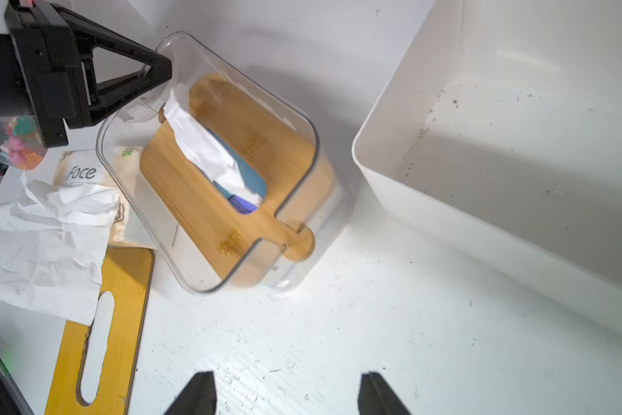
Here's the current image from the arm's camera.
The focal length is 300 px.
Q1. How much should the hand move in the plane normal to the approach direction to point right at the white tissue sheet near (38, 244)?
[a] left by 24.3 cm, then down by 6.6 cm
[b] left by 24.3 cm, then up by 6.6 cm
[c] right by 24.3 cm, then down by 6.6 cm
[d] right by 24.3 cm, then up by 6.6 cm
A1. a

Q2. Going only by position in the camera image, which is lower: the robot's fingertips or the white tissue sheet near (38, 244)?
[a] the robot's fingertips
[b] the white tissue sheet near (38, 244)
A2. a

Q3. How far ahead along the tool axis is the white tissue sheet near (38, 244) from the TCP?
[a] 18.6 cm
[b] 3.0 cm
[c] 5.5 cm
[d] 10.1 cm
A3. a

